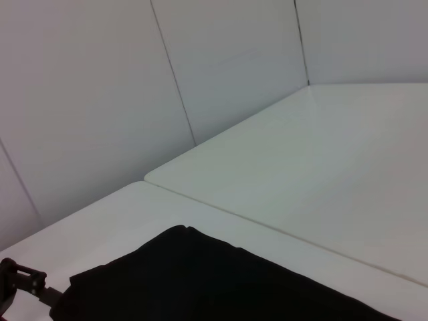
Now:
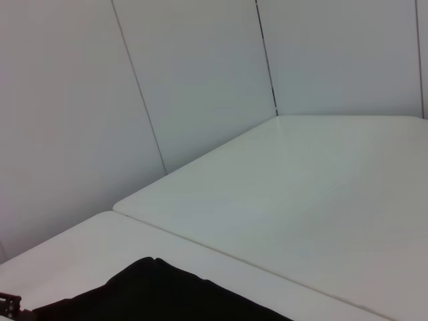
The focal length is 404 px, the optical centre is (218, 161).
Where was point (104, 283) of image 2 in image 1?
[137, 249]
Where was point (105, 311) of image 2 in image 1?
[139, 276]
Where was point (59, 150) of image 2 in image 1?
[90, 121]
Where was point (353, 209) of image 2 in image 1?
[391, 178]
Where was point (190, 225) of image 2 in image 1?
[221, 194]
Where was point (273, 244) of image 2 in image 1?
[307, 213]
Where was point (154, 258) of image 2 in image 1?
[186, 226]
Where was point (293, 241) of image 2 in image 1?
[328, 211]
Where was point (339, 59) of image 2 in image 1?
[376, 23]
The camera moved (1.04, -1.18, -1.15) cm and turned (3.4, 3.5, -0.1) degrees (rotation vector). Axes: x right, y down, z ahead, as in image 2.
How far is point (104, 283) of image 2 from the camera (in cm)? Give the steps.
Match in image 1: (137, 249)
Lens distortion: small
With the camera's turn undone = (137, 249) rotated by (-3.4, -3.5, 0.1) degrees = (109, 276)
Parallax in y = 276 − 283 = -7 px, too small to triangulate
Depth by eye ≈ 57.7 cm
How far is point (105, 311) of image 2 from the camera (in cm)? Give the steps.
Match in image 1: (139, 276)
Lens distortion: small
With the camera's turn undone = (139, 276) rotated by (-3.4, -3.5, 0.1) degrees = (111, 304)
Parallax in y = 304 − 311 = -7 px, too small to triangulate
Depth by eye ≈ 52.4 cm
